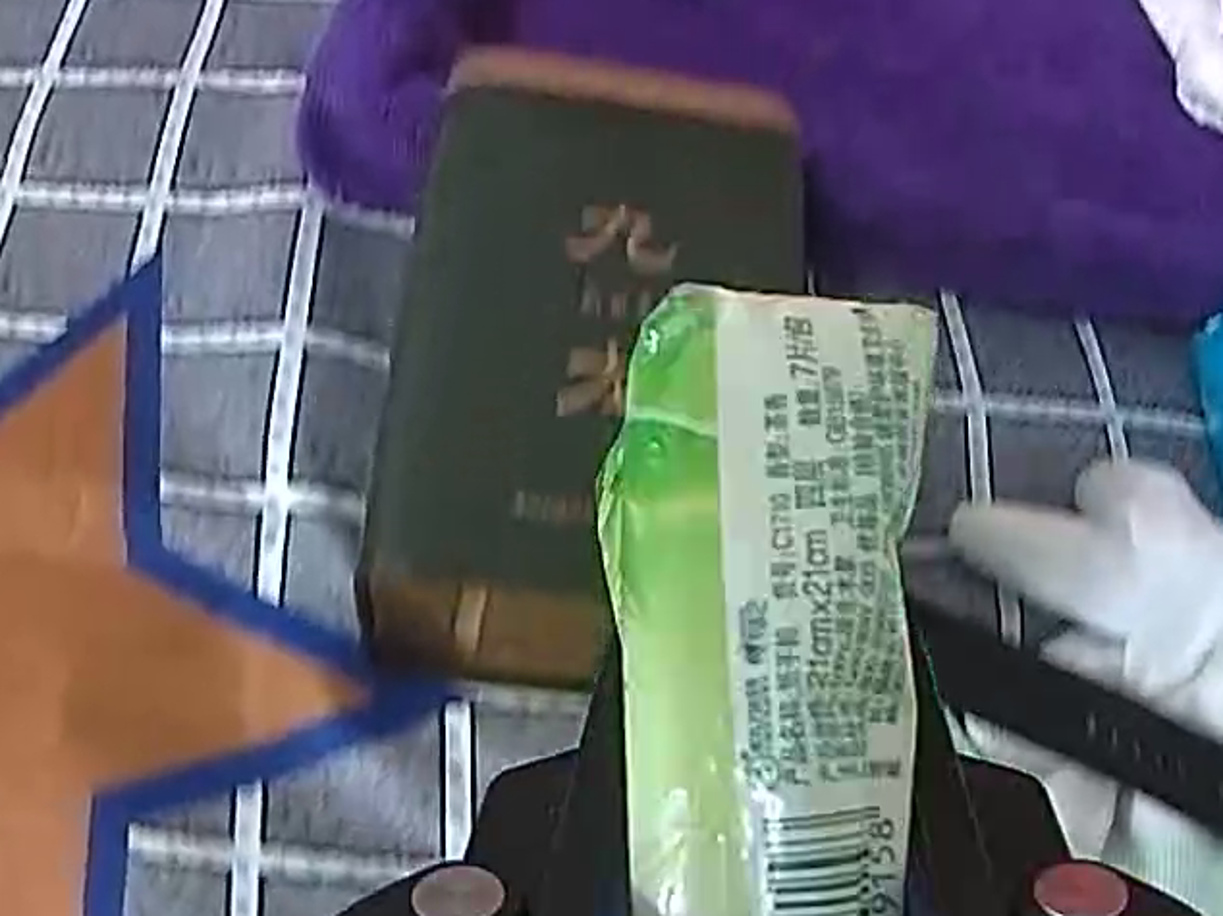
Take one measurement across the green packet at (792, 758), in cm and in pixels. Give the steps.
True size ~ 2.0 cm
Opposite edges: (626, 757), (912, 760)
Size in the image = sqrt((912 - 626)**2 + (760 - 757)**2) = 286 px
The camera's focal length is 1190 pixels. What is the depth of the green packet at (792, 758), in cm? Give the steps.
Depth = focal length * true size / size in the image = 1190 * 2.0 / 286 = 8.3 cm
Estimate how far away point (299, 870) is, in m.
0.205
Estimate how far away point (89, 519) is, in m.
0.226
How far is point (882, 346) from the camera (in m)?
0.094
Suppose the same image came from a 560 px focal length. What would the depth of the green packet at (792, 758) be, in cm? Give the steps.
Depth = focal length * true size / size in the image = 560 * 2.0 / 286 = 3.9 cm
